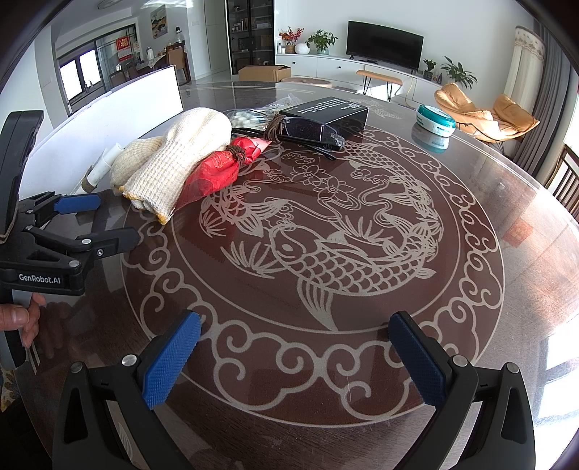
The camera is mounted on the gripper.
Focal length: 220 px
[request] Where in the image can you see the white container wall?
[reply] (x=159, y=90)
[request] Where in the image do you see the black box, and how far from the camera (in millimetres)?
[reply] (x=325, y=109), 212 millimetres
[request] Depth to point (x=202, y=224), please.
[reply] ~156 millimetres
[request] Where along the depth axis is point (x=295, y=260), counting from the camera?
[reply] ~138 millimetres
[request] So how far away from us is the teal round tin in this picture?
[reply] ~261 millimetres
[request] What distance separates the red packet from the camera?
[reply] ~156 millimetres
